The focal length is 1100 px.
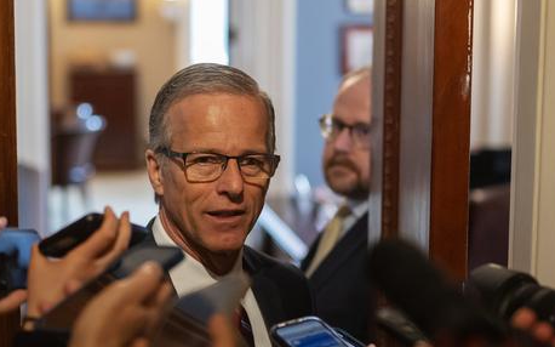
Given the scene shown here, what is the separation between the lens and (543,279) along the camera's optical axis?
68.2 inches

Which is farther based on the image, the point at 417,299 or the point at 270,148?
the point at 270,148

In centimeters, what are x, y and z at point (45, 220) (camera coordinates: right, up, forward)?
(-103, -21, 484)

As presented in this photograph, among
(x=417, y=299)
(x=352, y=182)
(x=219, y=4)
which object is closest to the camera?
(x=417, y=299)

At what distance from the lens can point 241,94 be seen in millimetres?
1788

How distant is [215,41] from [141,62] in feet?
17.6

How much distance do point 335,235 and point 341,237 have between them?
119 mm

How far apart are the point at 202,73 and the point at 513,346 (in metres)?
1.07

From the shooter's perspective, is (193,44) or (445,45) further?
(193,44)

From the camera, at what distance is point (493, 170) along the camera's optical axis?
4799 mm

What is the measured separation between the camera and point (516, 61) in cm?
175

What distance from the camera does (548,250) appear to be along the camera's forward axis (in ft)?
5.67

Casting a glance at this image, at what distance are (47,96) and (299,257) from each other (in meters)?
1.94

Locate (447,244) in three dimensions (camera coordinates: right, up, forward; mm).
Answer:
(283, -119, 1871)

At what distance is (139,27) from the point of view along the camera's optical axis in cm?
1400

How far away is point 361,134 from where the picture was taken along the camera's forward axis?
116 inches

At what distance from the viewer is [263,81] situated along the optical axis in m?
6.51

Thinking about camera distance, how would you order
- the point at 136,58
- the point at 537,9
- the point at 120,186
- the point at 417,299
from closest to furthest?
the point at 417,299 → the point at 537,9 → the point at 120,186 → the point at 136,58

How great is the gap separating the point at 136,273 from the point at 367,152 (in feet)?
6.50

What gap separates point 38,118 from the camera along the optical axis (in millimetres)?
4867

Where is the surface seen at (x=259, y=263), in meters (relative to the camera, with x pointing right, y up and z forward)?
(-0.03, -0.16, 1.91)

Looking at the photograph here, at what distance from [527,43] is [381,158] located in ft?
1.30
